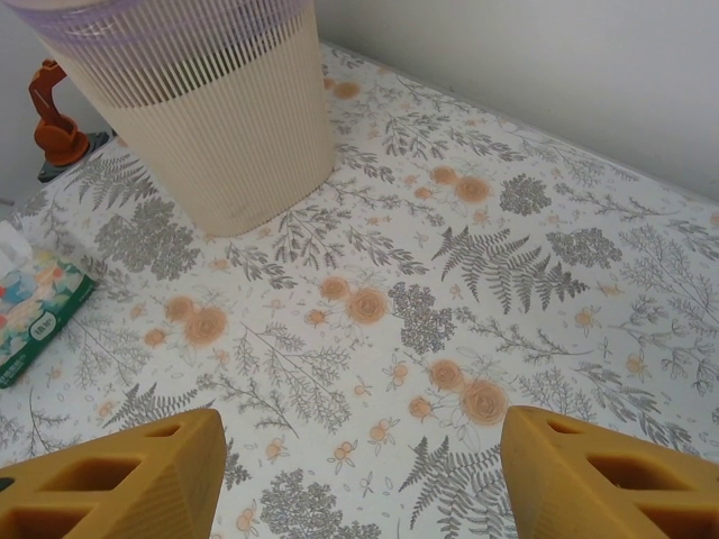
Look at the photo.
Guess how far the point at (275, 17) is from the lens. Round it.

0.37 metres

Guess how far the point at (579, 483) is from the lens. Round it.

0.06 metres

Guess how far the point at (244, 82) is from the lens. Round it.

0.39 metres

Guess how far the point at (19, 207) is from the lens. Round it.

0.61 metres

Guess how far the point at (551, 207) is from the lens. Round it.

0.50 metres

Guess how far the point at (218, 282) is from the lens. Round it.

0.50 metres

